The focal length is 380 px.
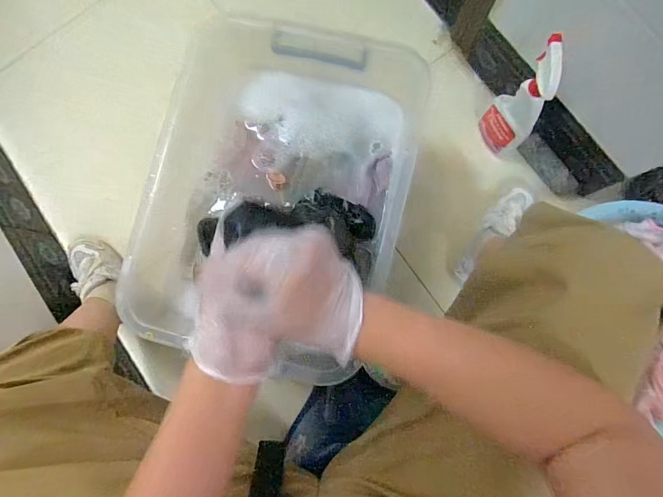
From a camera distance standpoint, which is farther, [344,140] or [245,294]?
[344,140]

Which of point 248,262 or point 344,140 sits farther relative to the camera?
point 344,140

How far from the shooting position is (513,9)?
2.084 feet

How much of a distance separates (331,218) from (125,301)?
319mm

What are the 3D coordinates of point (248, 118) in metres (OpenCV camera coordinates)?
(-0.135, -0.213, 0.618)

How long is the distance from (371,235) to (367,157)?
0.420 feet

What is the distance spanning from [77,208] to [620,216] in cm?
109.9

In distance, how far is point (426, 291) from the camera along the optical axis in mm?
771

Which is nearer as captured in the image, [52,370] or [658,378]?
[52,370]

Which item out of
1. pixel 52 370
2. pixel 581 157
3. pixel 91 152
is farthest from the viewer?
pixel 91 152

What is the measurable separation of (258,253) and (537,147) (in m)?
0.717

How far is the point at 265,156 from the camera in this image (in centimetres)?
62.1

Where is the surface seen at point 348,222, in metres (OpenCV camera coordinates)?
(0.027, -0.042, 0.604)

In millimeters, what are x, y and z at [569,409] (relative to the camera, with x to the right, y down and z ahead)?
(177, 120, 281)

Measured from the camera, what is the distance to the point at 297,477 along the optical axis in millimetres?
438

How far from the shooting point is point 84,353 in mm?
540

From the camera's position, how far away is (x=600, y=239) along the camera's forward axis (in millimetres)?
357

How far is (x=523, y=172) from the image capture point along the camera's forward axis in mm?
801

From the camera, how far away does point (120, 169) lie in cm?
87.0

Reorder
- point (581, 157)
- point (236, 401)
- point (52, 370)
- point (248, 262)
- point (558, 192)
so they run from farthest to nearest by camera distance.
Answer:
point (558, 192), point (581, 157), point (52, 370), point (236, 401), point (248, 262)

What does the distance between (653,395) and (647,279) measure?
1.209 feet

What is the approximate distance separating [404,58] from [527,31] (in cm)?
24.2

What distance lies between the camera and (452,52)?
2.721 feet
